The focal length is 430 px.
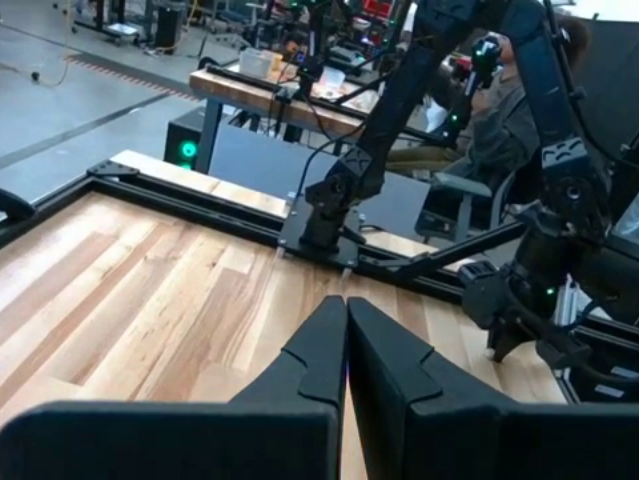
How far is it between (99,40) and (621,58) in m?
5.209

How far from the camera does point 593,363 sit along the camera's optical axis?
27.56 inches

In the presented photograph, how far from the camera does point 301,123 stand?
1608 millimetres

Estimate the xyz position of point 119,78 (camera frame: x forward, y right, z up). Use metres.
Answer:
(4.036, -1.907, 1.537)

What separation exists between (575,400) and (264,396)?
2.109 ft

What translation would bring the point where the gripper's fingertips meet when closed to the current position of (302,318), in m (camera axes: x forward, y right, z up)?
(0.441, -0.030, -0.080)

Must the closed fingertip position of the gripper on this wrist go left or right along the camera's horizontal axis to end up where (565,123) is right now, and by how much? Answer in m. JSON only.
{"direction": "right", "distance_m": 0.246}

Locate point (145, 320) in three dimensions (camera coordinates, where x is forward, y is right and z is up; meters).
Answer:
(0.466, -0.191, -0.088)

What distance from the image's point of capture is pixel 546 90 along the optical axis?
45.3 centimetres

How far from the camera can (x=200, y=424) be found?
34 mm

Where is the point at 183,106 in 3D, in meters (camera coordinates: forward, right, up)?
(3.886, -1.244, 1.215)

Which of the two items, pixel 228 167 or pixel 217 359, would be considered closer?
pixel 217 359

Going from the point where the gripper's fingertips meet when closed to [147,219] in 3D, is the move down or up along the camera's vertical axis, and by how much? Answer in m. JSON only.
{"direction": "up", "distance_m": 0.051}

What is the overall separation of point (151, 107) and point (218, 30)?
7.454 ft

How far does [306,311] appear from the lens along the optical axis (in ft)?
1.849

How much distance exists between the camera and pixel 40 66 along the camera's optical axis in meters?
3.686

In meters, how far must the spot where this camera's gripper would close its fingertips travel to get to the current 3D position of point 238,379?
0.360

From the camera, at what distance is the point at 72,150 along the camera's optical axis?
2.575 meters

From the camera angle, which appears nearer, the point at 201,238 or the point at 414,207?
the point at 201,238

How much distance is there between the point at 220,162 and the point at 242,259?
3.585 ft

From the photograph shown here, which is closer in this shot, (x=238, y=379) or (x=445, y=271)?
(x=238, y=379)

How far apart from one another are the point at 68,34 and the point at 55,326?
5.562 m

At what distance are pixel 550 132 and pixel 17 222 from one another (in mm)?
625

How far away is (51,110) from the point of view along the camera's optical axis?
9.828 feet

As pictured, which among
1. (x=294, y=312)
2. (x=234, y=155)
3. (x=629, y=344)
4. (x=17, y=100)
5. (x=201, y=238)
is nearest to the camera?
(x=294, y=312)

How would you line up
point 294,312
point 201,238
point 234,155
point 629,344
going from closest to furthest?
point 294,312, point 201,238, point 629,344, point 234,155

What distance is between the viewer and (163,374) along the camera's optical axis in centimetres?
41.3
